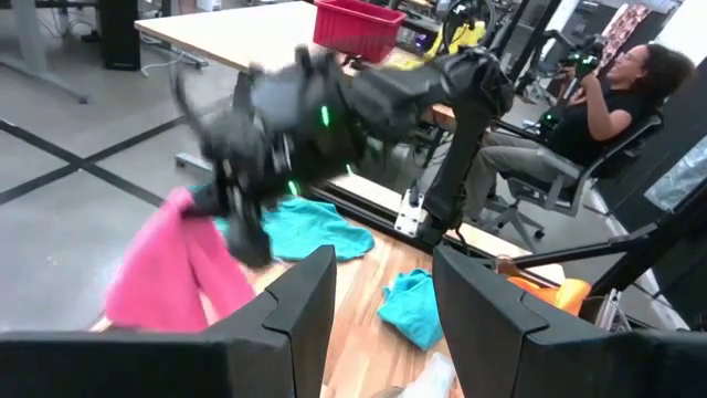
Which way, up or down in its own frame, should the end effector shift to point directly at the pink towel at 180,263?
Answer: To aim directly at the pink towel at 180,263, the end effector must shift, in its own frame, down.
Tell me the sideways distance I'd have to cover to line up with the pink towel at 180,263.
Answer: The lateral offset of the pink towel at 180,263 from the gripper fingertips is 20.1 centimeters left.
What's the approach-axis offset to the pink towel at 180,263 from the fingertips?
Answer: In the pointing direction, the distance still to close between the jaws and the pink towel at 180,263 is 24.2 centimeters.
